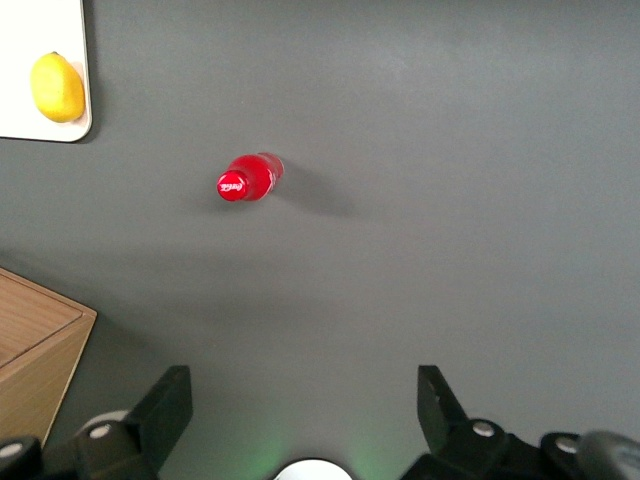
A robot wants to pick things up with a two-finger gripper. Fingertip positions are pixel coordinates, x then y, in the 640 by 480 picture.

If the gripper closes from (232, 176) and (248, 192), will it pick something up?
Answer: No

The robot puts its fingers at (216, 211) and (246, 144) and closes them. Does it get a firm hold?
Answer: Yes

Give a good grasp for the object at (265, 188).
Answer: [[231, 157], [257, 207]]

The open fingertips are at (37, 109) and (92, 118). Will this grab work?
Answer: Yes

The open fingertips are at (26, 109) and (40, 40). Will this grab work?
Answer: No

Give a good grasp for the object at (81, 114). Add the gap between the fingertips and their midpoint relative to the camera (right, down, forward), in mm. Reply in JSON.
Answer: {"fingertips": [[57, 123], [76, 57]], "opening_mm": 90, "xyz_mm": [-336, -194, 497]}

